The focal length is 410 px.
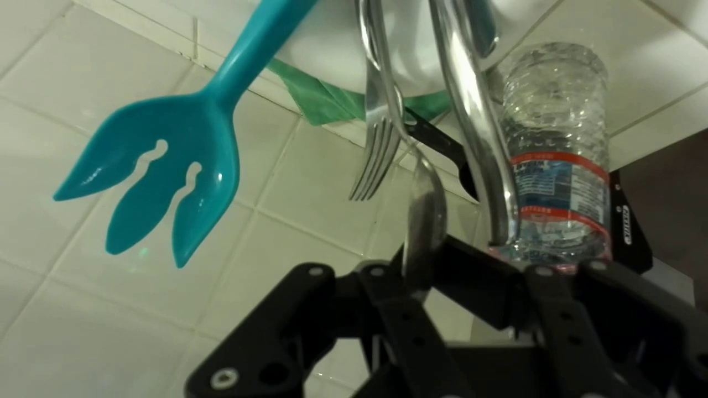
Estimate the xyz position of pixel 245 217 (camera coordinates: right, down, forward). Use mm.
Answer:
(-99, 14, 362)

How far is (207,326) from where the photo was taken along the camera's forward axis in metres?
0.323

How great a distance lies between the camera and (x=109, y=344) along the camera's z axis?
0.296 meters

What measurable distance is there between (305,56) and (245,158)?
215 mm

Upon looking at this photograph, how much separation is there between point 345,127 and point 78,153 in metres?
0.232

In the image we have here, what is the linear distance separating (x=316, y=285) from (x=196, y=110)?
0.117m

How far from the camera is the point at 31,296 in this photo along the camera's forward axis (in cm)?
28.9

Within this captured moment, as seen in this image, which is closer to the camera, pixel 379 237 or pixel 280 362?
pixel 280 362

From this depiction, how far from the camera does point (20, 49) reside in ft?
1.119

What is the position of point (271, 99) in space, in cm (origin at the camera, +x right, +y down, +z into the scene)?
(-8.5, -10.2, 40.7)

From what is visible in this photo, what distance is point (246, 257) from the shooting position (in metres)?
0.351

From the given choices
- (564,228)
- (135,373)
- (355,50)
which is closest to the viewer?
(355,50)

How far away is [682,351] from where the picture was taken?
0.300 feet

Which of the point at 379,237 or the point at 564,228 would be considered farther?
the point at 379,237

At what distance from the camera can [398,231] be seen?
412 millimetres

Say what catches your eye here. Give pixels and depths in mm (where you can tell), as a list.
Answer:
- teal forked utensil (189, 121): 189 mm
- fork (378, 107)
- silver spoon (429, 207)

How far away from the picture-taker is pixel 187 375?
1.010ft

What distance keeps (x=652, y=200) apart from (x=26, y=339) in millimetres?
2056
